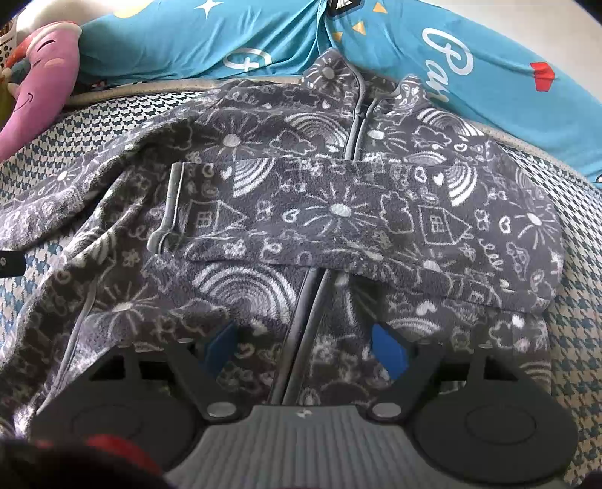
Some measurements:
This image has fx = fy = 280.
the jacket at pixel (x=263, y=286) depth estimate = 0.17 meters
the point at (x=444, y=233) depth = 0.20 meters
front-most of the point at (x=485, y=440), the point at (x=392, y=205) = The point at (x=485, y=440)
true distance the jacket at pixel (x=263, y=286) to the point at (x=485, y=440) = 0.14 meters
est. distance the point at (x=526, y=254) to the point at (x=83, y=389) = 0.27 meters
distance from camera to the point at (x=237, y=81) = 0.29 meters
